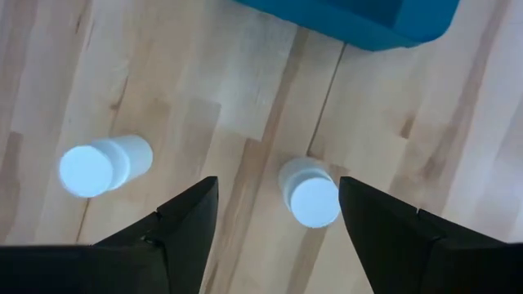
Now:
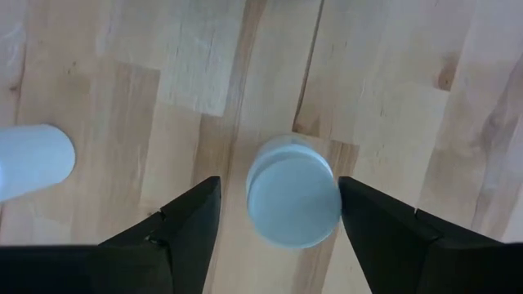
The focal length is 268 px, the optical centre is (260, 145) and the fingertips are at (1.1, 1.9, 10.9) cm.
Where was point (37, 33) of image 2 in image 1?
[137, 71]
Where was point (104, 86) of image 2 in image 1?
[179, 112]
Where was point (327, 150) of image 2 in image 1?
[328, 169]
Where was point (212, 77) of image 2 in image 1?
[256, 114]
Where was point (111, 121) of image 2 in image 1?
[182, 136]
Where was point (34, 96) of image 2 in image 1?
[128, 114]
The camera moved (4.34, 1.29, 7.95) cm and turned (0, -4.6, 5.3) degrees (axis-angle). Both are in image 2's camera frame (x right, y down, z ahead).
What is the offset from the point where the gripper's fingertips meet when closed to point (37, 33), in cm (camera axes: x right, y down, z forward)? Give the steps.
Match in image 1: (137, 71)
Lens distortion: small
Corrected for the turn = (137, 71) rotated by (0, 4.6, -5.3) degrees = (156, 84)
Shift in x = 156 - 37 = 119 px
Pixels from centre = 156 - 260 = -104 px
Depth = (focal length * move right - pixels from centre * move ahead) / shift = (268 * 4.34 - (-104) * 7.95) / 119 = (1163.12 - (-826.8)) / 119 = 1989.92 / 119 = 16.7 cm
Right of the camera ≈ -14.1 cm
Down from the camera ≈ -7.1 cm
From the fingertips = (right, down, depth) - fingertips = (-14.1, -7.1, 16.7) - (1.1, 1.9, 10.9) = (-15.2, -9.0, 5.8) cm
Would the fingertips close on that exact spot? no
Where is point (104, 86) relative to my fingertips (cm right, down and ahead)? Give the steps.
Match in image 1: (179, 112)
Lens distortion: small
Corrected for the turn = (179, 112) rotated by (0, 4.6, -5.3) degrees = (199, 119)
Shift in x = 199 - 104 = 95 px
Pixels from centre = 199 - 260 = -61 px
Depth = (focal length * move right - pixels from centre * move ahead) / shift = (268 * 4.34 - (-61) * 7.95) / 95 = (1163.12 - (-484.95)) / 95 = 1648.07 / 95 = 17.3 cm
Right of the camera = (x - centre x) * depth / focal length = (104 - 260) * 17.3 / 268 = -10.1 cm
Down from the camera = (y - centre y) * depth / focal length = (86 - 145) * 17.3 / 268 = -3.8 cm
From the fingertips = (right, down, depth) - fingertips = (-10.1, -3.8, 17.3) - (1.1, 1.9, 10.9) = (-11.2, -5.7, 6.4) cm
Would the fingertips close on that exact spot? no
